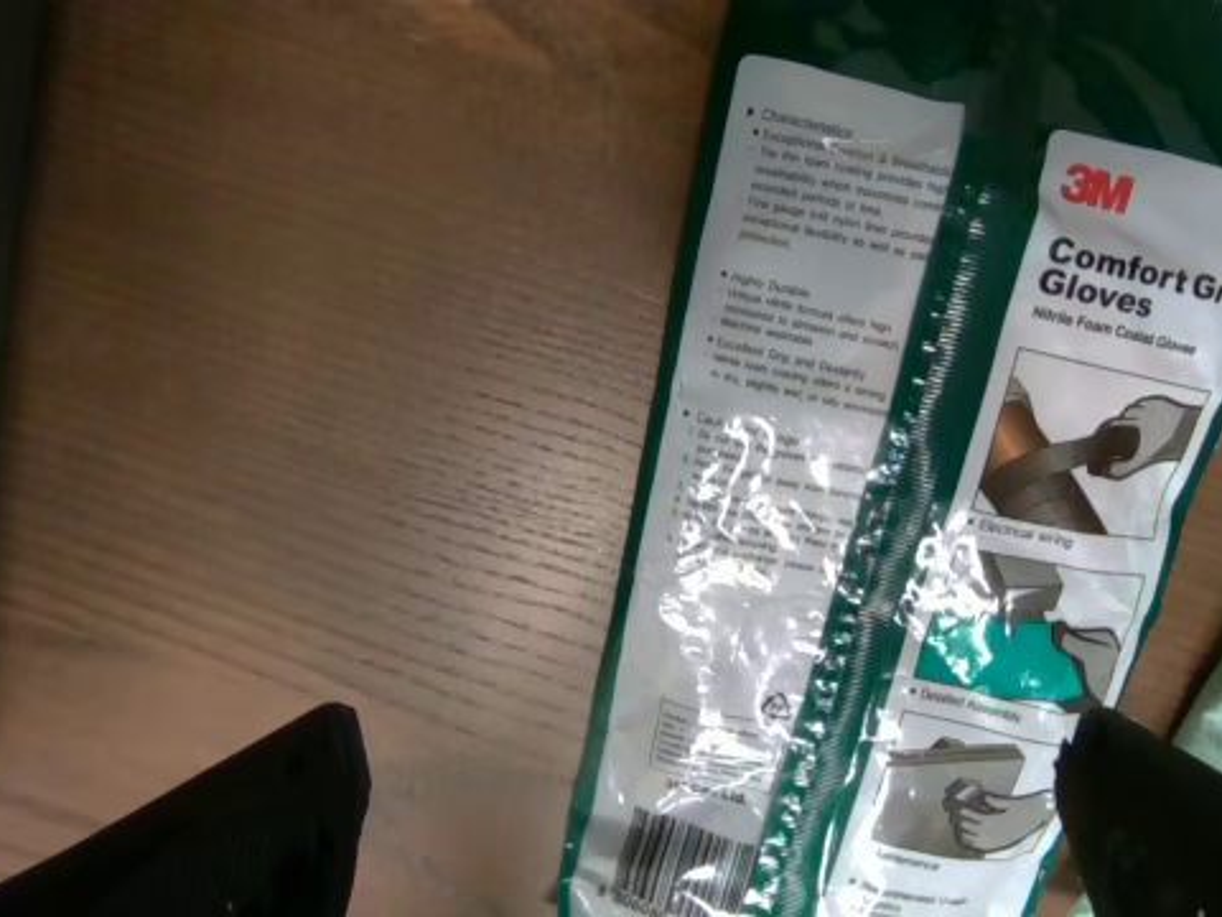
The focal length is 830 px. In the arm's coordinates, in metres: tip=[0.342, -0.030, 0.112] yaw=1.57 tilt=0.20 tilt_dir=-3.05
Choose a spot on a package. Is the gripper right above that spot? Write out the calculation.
Package: pixel (1014, 182)
Going straight down, the gripper lands at: (712, 485)
Error right in the picture ≈ 0.064 m
Error up in the picture ≈ 0.070 m
Picture right, in the arm's axes = (cos(yaw), sin(yaw)) = (cos(1.57), sin(1.57)) = (0.001, 1.000)
Picture up, in the arm's axes = (-sin(yaw), cos(yaw)) = (-1.000, 0.001)
Move = error right × picture right + error up × picture up = 0.064 × (0.001, 1.000) + 0.070 × (-1.000, 0.001) = (-0.070, 0.064) m
Target = tip + move = (0.342, -0.030) + (-0.070, 0.064) = (0.272, 0.034) m
Distance to move = √((-0.070)² + 0.064²) = 0.095 m
Lined up (within 0.02 m)? 0.095 ≥ 0.02, so no
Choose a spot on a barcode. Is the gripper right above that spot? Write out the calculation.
Barcode: pixel (686, 867)
Going straight down, the gripper lands at: (712, 485)
Error right in the picture ≈ -0.006 m
Error up in the picture ≈ -0.111 m
Picture right, in the arm's axes = (cos(yaw), sin(yaw)) = (cos(1.57), sin(1.57)) = (0.001, 1.000)
Picture up, in the arm's axes = (-sin(yaw), cos(yaw)) = (-1.000, 0.001)
Move = error right × picture right + error up × picture up = -0.006 × (0.001, 1.000) + (-0.111) × (-1.000, 0.001) = (0.111, -0.006) m
Target = tip + move = (0.342, -0.030) + (0.111, -0.006) = (0.453, -0.036) m
Distance to move = √(0.111² + (-0.006)²) = 0.111 m
Lined up (within 0.02 m)? 0.111 ≥ 0.02, so no
